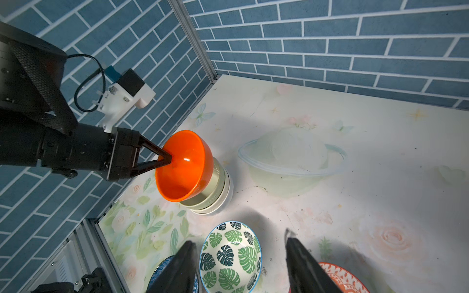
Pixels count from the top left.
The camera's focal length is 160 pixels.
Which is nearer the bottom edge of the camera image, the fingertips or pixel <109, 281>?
pixel <109, 281>
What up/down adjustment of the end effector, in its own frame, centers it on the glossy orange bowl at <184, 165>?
7.7 cm down
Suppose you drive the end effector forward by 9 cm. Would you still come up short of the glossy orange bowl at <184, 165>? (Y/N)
Y
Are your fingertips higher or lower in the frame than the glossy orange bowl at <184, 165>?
lower
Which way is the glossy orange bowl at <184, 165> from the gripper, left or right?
left
